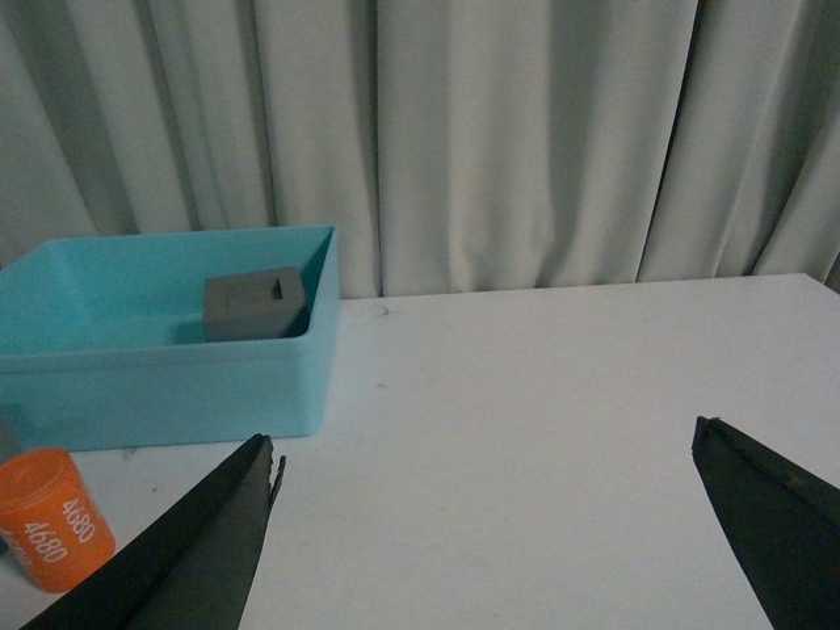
Query: Tell me the along-axis distance from the gripper's tips to the gray cube at (260, 305). (Unit: meters) Leave out the unit.
Result: 0.332
Query: would 0.25 m of forward travel leave the gripper short of the orange cylinder
Write 1 for yes and 0 for no.
Result: 0
Query: Should the arm shift up or down, in the image from its camera, to be aimed at the orange cylinder?
Result: down
Query: How far must the arm move sideways so the gripper is aligned with the orange cylinder, in meters?
Result: 0.220 left
